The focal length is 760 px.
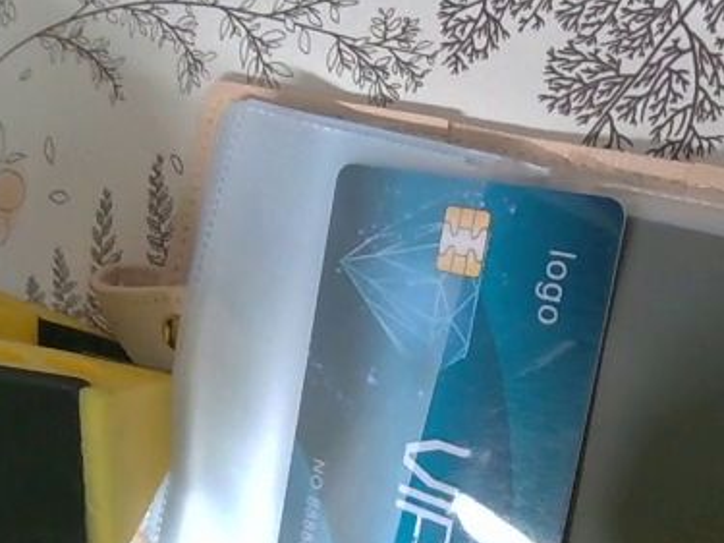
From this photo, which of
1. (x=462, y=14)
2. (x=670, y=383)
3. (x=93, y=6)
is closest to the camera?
(x=670, y=383)

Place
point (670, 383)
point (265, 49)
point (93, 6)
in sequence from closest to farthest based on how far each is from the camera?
1. point (670, 383)
2. point (265, 49)
3. point (93, 6)

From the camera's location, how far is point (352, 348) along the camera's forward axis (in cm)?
13.4

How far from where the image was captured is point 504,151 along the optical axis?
133mm

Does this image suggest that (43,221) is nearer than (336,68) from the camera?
No

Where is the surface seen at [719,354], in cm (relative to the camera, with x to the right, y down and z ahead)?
(5.3, 1.2, 10.7)

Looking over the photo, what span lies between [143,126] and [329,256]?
67mm

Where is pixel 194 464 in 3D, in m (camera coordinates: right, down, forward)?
(-0.034, 0.039, 0.154)

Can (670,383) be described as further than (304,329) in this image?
No

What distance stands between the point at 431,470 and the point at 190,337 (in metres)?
0.058

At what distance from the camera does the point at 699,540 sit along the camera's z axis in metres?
0.107

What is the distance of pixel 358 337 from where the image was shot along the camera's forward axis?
0.134 metres

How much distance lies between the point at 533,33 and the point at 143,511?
11.2cm

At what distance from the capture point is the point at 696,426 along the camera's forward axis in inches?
4.25

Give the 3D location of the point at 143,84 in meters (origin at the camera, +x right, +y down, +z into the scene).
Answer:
(-0.050, -0.043, 0.179)

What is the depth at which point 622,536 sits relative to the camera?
0.112m

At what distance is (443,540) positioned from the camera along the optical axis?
0.404ft

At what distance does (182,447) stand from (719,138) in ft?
0.379

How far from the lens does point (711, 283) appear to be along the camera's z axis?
108 mm

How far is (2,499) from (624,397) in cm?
9.4

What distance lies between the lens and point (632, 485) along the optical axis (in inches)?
4.38

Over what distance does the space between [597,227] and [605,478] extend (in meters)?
0.039

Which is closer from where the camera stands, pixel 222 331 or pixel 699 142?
pixel 699 142
